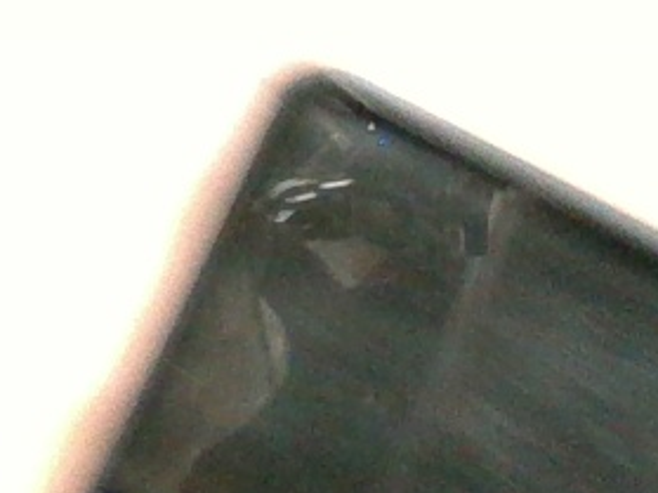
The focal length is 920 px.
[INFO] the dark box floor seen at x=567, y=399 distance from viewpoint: 31.0 cm
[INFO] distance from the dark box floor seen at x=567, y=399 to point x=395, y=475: 6.4 cm
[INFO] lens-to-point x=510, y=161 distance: 29.6 cm
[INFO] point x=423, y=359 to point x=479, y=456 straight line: 4.0 cm
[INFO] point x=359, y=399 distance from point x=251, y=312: 4.8 cm
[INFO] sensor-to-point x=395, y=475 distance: 32.0 cm
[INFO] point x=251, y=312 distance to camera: 31.3 cm
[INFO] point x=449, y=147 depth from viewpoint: 29.7 cm
